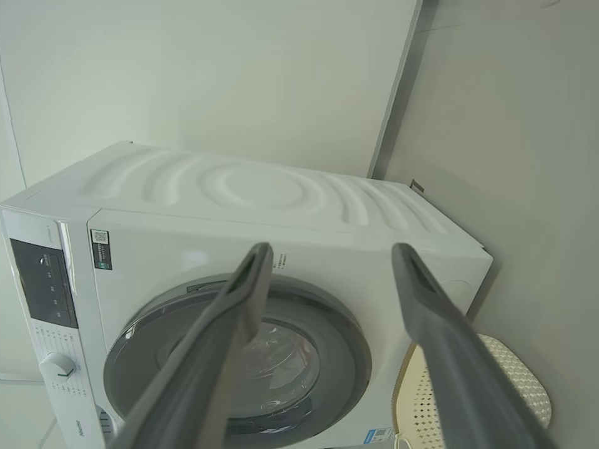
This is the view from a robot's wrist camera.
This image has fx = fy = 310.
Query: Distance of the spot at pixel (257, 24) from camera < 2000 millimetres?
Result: Yes
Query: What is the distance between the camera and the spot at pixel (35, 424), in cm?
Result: That's 111.1 centimetres.
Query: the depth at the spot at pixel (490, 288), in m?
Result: I'd estimate 0.557 metres.
